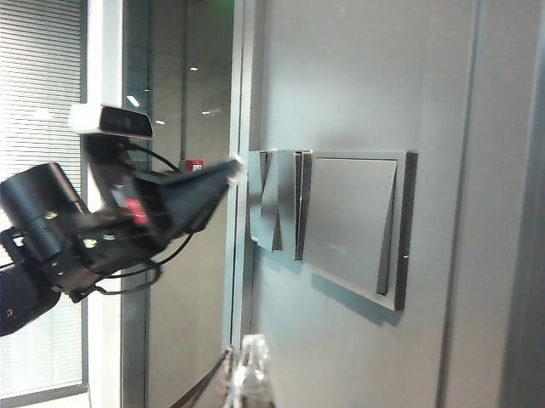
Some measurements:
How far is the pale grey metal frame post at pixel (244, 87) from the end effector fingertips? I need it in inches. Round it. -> 13in from the fingertips.
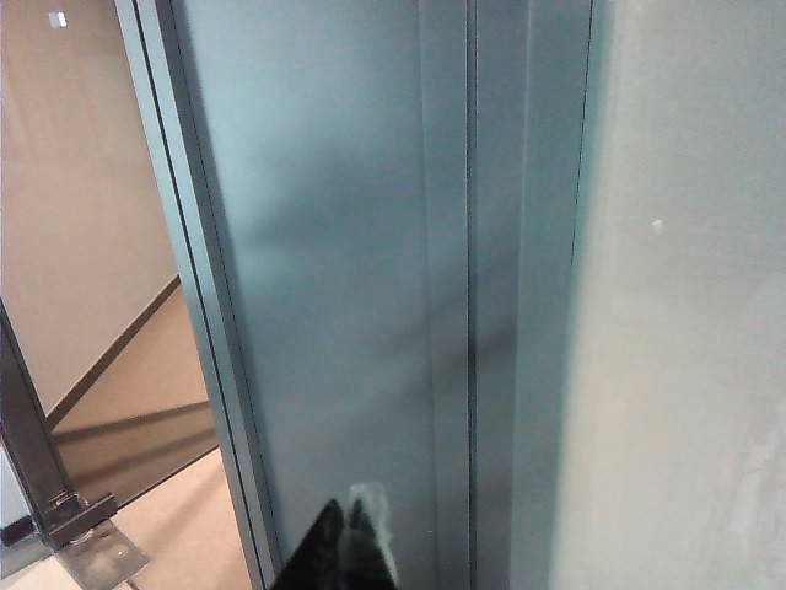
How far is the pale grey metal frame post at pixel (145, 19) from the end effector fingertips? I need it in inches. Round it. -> 15in from the fingertips.
